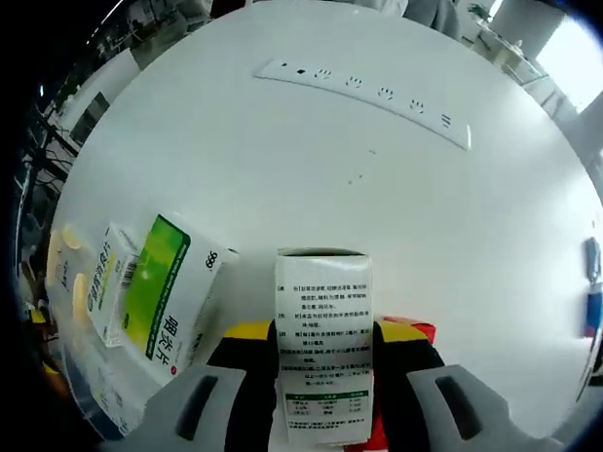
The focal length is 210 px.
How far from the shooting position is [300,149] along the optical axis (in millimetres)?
187

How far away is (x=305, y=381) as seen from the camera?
0.270 ft

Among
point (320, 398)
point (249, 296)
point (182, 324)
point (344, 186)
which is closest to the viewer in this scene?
point (320, 398)

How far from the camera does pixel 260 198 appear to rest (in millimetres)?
175

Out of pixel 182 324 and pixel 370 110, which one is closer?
pixel 182 324

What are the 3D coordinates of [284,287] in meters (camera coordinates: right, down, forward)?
(-0.009, 0.032, 0.102)

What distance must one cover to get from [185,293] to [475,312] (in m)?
0.25

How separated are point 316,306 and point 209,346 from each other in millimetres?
115

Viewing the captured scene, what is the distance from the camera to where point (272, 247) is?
0.533 ft

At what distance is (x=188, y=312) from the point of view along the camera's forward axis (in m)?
0.12

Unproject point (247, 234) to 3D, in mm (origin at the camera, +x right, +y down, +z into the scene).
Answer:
(-44, 7, 167)

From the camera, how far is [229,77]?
235 millimetres

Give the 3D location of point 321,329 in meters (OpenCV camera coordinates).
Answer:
(0.009, 0.051, 0.092)

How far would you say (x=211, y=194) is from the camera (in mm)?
179

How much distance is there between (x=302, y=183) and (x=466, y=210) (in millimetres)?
168

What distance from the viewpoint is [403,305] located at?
14.3 cm

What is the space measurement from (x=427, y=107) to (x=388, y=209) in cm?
17.3

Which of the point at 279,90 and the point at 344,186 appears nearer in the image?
the point at 344,186

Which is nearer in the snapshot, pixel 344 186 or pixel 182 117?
pixel 344 186

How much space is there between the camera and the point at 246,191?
17.7 centimetres

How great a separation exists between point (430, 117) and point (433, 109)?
24 millimetres

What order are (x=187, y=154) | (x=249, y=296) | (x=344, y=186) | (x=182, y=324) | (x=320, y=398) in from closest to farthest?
(x=320, y=398) < (x=182, y=324) < (x=249, y=296) < (x=344, y=186) < (x=187, y=154)

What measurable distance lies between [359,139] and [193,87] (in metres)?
0.27
